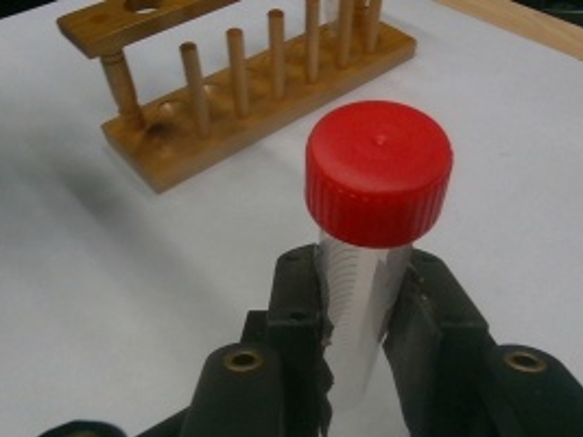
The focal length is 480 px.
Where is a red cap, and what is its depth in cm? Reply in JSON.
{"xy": [378, 147], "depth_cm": 5.6}
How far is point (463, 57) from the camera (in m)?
0.386
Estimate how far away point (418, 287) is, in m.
0.081
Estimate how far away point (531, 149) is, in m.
0.317
